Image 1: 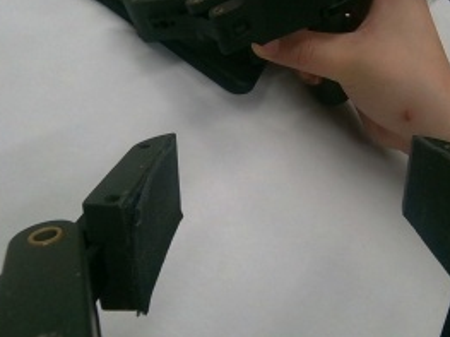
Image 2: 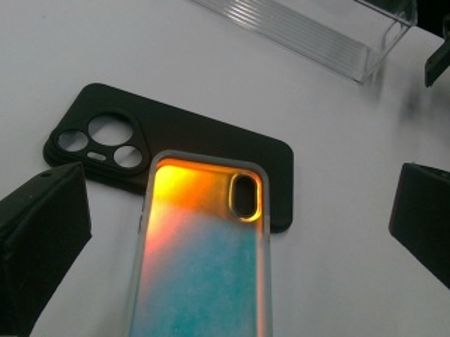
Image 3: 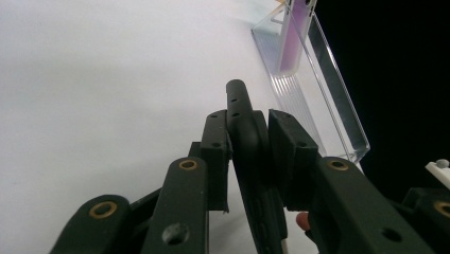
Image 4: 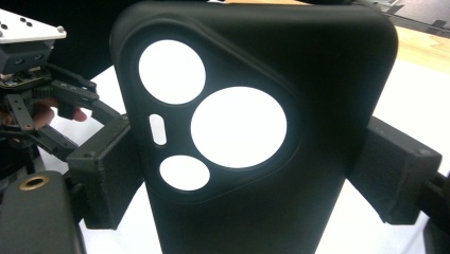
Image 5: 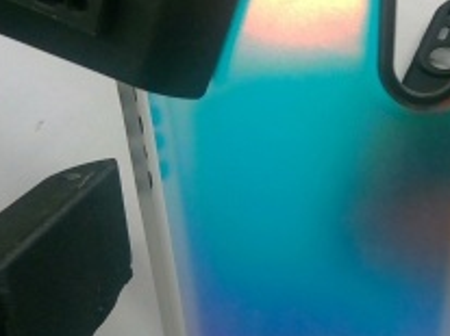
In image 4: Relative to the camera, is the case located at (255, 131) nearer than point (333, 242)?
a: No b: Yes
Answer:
b: Yes
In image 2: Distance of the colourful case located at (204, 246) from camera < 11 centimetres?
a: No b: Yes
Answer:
a: No
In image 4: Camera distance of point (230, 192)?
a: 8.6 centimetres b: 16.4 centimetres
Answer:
a: 8.6 centimetres
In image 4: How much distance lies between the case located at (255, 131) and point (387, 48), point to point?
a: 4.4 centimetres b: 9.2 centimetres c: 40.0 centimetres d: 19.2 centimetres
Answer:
a: 4.4 centimetres
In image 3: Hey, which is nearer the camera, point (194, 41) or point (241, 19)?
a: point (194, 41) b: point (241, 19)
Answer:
a: point (194, 41)
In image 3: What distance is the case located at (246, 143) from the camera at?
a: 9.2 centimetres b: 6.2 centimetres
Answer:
a: 9.2 centimetres
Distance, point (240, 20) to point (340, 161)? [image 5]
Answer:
2.8 centimetres
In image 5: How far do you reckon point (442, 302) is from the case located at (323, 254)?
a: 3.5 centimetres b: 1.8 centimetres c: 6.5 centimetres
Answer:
a: 3.5 centimetres
